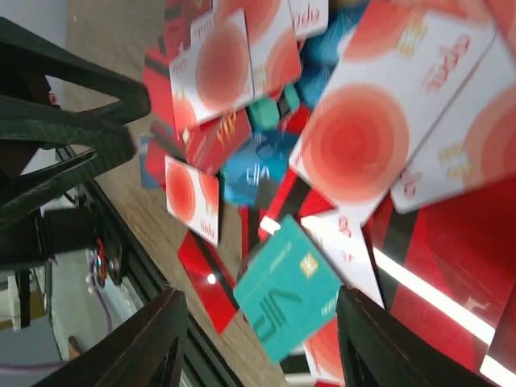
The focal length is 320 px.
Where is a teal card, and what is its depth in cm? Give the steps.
Pixel: (285, 294)
Edge pixels: (256, 258), (316, 330)
Apparent size = √((316 − 256)² + (330 − 258)²) = 94 px
Real size ≈ 5.4 cm
Distance = focal length × real size / apparent size = 320 × 5.4 / 94 = 18.4 cm
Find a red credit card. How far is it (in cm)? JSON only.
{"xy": [212, 143], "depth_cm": 22.8}
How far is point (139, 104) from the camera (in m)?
0.163
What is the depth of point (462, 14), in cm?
11.2
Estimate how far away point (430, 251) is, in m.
0.127
